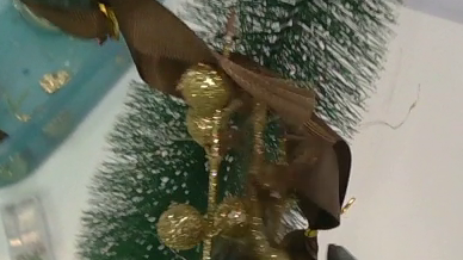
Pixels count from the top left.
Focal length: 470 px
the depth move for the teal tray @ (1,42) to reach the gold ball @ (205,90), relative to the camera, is closer
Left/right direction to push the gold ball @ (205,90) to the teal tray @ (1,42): left.
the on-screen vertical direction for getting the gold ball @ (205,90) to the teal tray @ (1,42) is up
